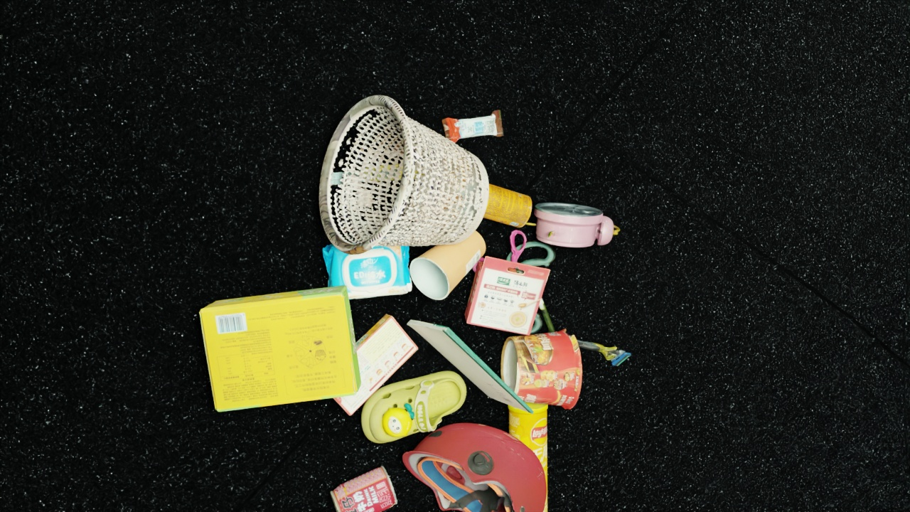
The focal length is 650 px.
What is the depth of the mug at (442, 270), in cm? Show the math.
Edge pixels: (415, 286), (485, 242)
Real span parallel to the image plane: about 13.5 cm
Span in the image = sqrt((485 - 415)^2 + (286 - 242)^2) = 83 px
Distance = focal length * real span / span in the image = 650 * 13.5 / 83 = 105.7 cm
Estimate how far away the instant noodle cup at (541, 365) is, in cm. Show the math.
Edge pixels: (500, 369), (582, 369)
Real span parallel to the image plane: about 14.1 cm
Span in the image = 582 - 500 = 82 px
Distance = focal length * real span / span in the image = 650 * 14.1 / 82 = 111.8 cm
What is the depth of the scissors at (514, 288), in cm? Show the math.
Edge pixels: (530, 241), (514, 333)
Real span parallel to the image plane: about 16.5 cm
Span in the image = sqrt((530 - 514)^2 + (333 - 241)^2) = 93 px
Distance = focal length * real span / span in the image = 650 * 16.5 / 93 = 115.3 cm
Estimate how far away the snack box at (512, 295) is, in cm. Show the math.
Edge pixels: (471, 288), (539, 303)
Real span parallel to the image plane: about 11.8 cm
Span in the image = sqrt((539 - 471)^2 + (303 - 288)^2) = 70 px
Distance = focal length * real span / span in the image = 650 * 11.8 / 70 = 109.6 cm
